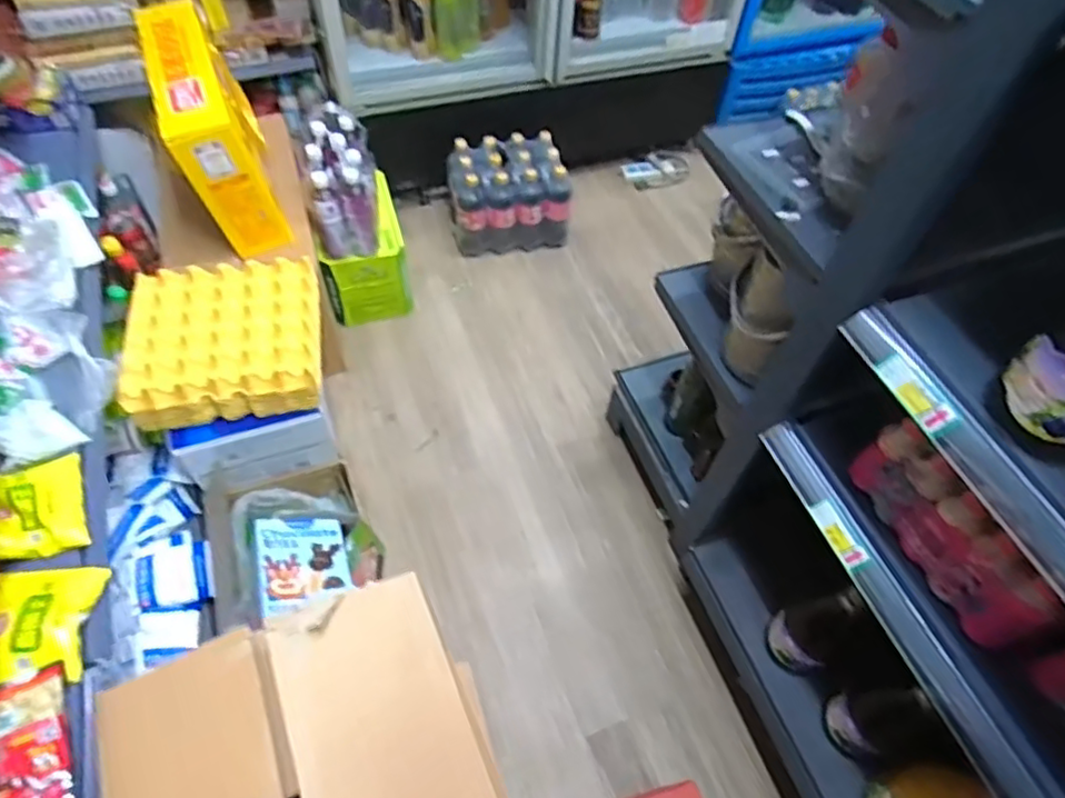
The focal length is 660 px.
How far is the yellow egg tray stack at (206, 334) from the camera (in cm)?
111.4
